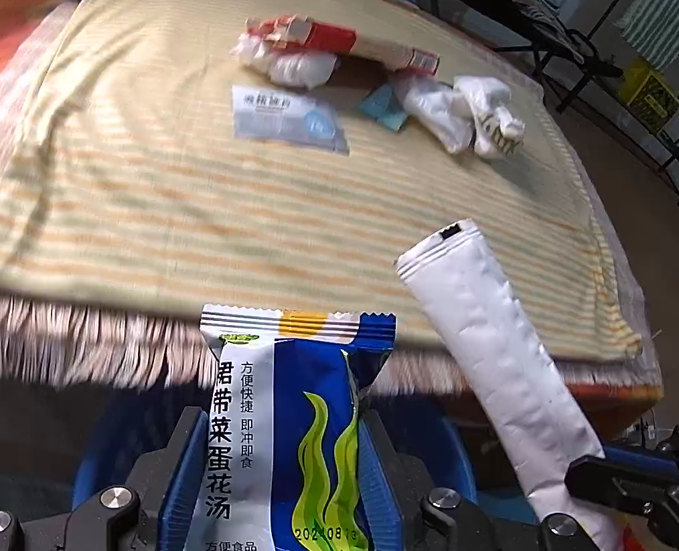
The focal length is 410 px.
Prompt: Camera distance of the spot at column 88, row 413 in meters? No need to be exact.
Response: 0.39 m

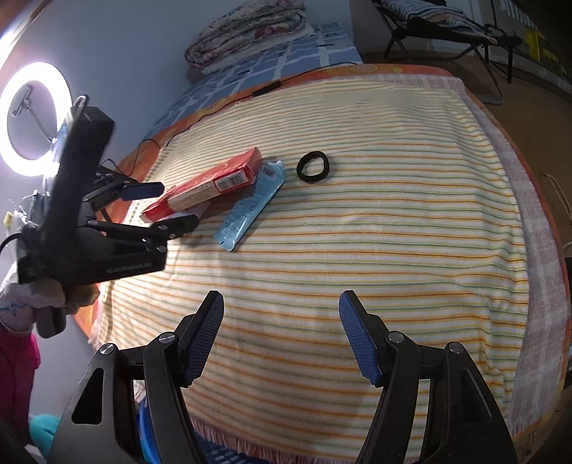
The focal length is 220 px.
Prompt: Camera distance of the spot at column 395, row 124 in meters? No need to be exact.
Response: 0.21 m

